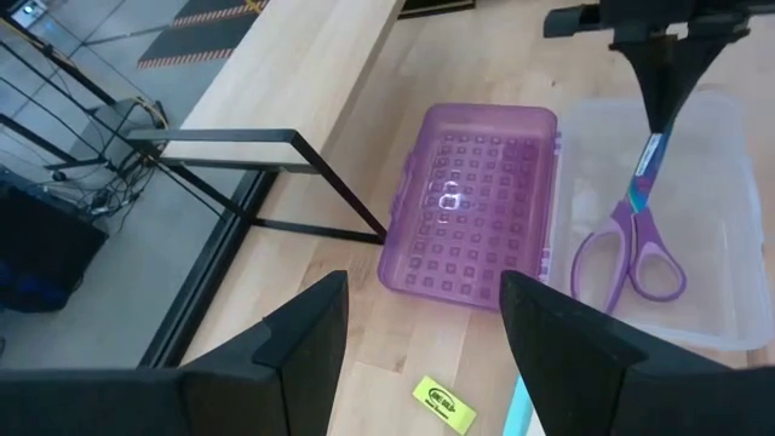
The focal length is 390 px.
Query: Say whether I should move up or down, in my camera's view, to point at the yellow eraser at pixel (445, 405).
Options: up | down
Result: down
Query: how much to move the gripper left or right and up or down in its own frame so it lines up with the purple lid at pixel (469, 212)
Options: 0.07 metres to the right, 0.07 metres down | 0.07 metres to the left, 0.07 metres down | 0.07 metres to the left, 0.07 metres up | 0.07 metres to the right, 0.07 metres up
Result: 0.07 metres to the right, 0.07 metres down
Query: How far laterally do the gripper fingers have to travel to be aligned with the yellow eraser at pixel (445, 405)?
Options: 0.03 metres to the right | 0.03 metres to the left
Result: 0.03 metres to the right
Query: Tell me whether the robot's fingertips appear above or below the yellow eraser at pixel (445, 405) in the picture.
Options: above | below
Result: above
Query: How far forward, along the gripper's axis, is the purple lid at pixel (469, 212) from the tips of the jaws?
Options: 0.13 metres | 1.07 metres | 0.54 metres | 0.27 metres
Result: 0.27 metres
